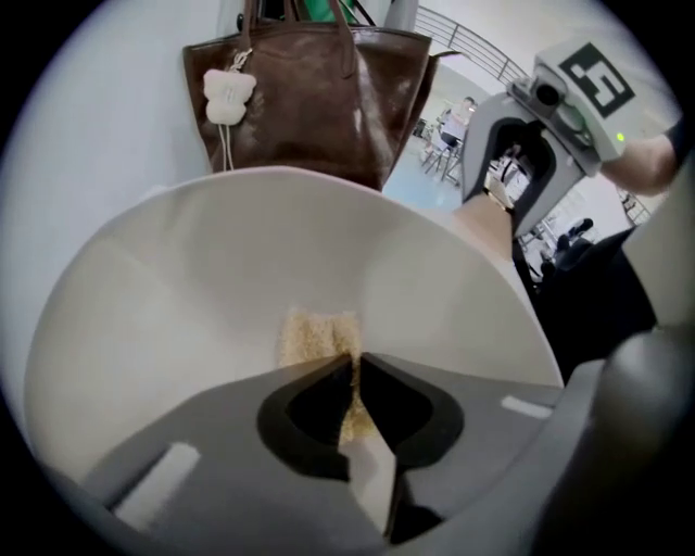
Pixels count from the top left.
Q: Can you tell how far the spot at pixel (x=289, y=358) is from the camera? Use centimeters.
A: approximately 10.8 centimeters
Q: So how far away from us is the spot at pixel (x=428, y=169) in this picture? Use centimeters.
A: approximately 246.8 centimeters
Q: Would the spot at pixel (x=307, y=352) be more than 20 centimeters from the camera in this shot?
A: no
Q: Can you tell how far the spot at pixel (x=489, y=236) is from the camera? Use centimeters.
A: approximately 8.4 centimeters
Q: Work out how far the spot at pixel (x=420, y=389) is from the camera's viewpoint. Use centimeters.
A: approximately 5.7 centimeters
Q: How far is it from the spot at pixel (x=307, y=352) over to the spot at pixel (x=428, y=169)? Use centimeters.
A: approximately 339.8 centimeters
